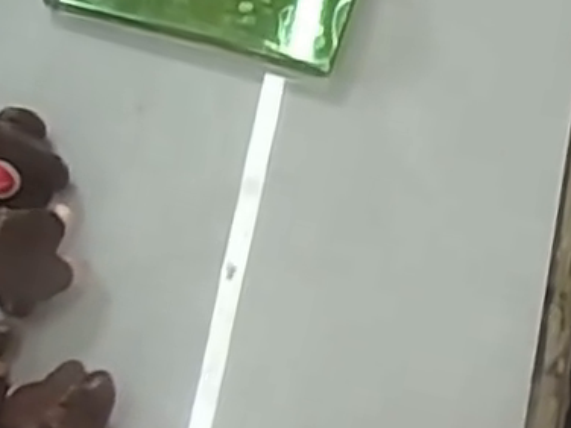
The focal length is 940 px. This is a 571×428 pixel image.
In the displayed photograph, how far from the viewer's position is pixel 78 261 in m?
0.202

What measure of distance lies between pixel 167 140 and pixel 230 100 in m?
0.017

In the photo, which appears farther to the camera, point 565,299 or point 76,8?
point 76,8

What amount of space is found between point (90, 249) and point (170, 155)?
0.091 feet

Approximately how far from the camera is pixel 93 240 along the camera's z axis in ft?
0.671

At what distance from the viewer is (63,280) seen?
0.194 metres

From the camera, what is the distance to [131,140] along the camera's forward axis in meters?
0.212

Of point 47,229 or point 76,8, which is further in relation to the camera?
point 76,8

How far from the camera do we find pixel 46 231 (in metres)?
0.191

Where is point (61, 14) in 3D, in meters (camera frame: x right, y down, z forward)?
(-0.052, -0.046, 0.221)

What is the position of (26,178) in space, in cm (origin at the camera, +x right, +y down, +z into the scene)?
(-5.5, -0.7, 20.0)

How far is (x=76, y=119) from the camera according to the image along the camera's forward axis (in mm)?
214

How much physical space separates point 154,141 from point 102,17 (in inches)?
1.28

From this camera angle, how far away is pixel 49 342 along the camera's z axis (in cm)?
19.6

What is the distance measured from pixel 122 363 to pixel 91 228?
31mm

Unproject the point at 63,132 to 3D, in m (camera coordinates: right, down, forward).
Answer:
(-0.050, -0.018, 0.213)

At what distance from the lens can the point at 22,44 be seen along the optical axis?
0.220 m

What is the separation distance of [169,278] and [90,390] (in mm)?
34

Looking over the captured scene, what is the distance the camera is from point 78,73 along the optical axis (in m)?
0.217
